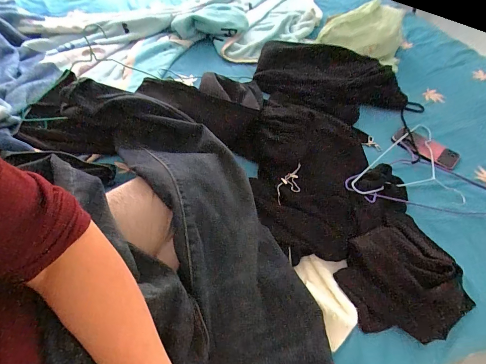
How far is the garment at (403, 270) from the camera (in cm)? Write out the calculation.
Endpoints: (350, 239), (447, 336)
Real span ≈ 23.9 cm
Span in the image = √((447 - 350)² + (336 - 239)²) = 137 px
Focal length ≈ 280 px
Distance from the camera = focal length · real span / span in the image = 280 · 23.9 / 137 = 48.8 cm
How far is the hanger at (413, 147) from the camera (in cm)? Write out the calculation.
Endpoints: (358, 193), (427, 127)
Real span ≈ 22.5 cm
Span in the image = √((427 - 358)² + (193 - 127)²) = 95 px
Distance from the camera = focal length · real span / span in the image = 280 · 22.5 / 95 = 66.3 cm
